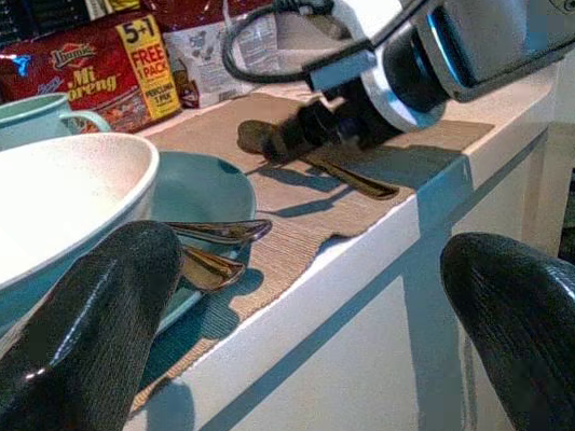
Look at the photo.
Q: Could you tell me how far apart pixel 91,315 and pixel 307,124 really are? Tell me briefly.
A: The vector from pixel 91,315 to pixel 307,124 has a length of 23 centimeters.
Q: What's the camera depth reading for pixel 87,387? Tell me briefly.
A: The z-distance from the camera to pixel 87,387 is 6 centimeters.
Q: What's the depth to pixel 327,177? Tell me briefly.
A: Looking through the camera, pixel 327,177 is about 31 centimeters away.
Q: Which is nearest the camera out of pixel 252,42 and pixel 50,96? Tell me briefly.
A: Weighing pixel 252,42 against pixel 50,96 for camera distance, the nearer is pixel 50,96.
